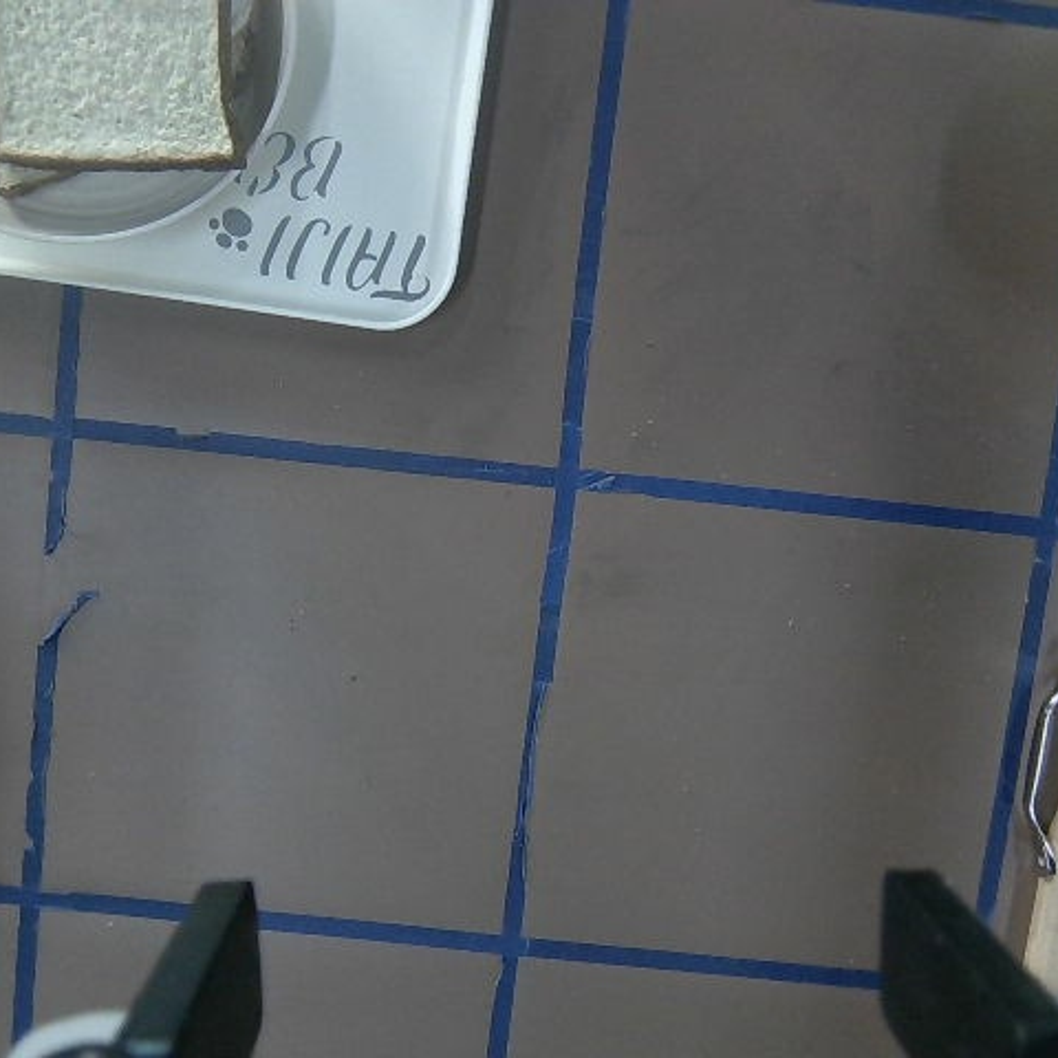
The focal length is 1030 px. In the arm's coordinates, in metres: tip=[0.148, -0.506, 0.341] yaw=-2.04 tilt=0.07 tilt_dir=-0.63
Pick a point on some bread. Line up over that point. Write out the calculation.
Bread: at (102, 82)
Spot straight below the gripper: (511, 629)
Error right in the picture ~ -0.162 m
Error up in the picture ~ 0.237 m
Picture right, in the arm's axes = (cos(yaw), sin(yaw)) = (cos(-2.04), sin(-2.04)) = (-0.452, -0.892)
Picture up, in the arm's axes = (-sin(yaw), cos(yaw)) = (0.892, -0.452)
Move = error right * picture right + error up * picture up = -0.162 * (-0.452, -0.892) + 0.237 * (0.892, -0.452) = (0.285, 0.037) m
New position = tip + move = (0.148, -0.506) + (0.285, 0.037) = (0.433, -0.469) m
Distance to move = sqrt(0.285**2 + 0.037**2) = 0.287 m
Already lined up (within 0.02 m)? 0.287 >= 0.02, so no
